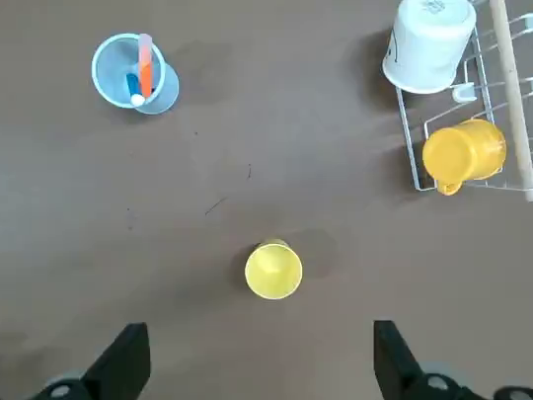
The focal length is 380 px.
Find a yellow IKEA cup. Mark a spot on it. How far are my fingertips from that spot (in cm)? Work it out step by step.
Where the fingertips would meet: at (264, 323), depth ≈ 15.6 cm
Yellow IKEA cup: at (273, 270), depth ≈ 58.5 cm
Forward = object depth - fingertip depth = 58.5 - 15.6 = 42.9 cm
Right of the fingertips ≈ -0.9 cm
Down from the fingertips ≈ 6.9 cm
Distance = sqrt(forward^2 + right^2 + down^2) = sqrt(42.9^2 + (-0.9)^2 + 6.9^2) = 43.5 cm
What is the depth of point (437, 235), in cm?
59.4
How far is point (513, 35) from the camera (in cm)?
44.6
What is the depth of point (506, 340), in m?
0.610
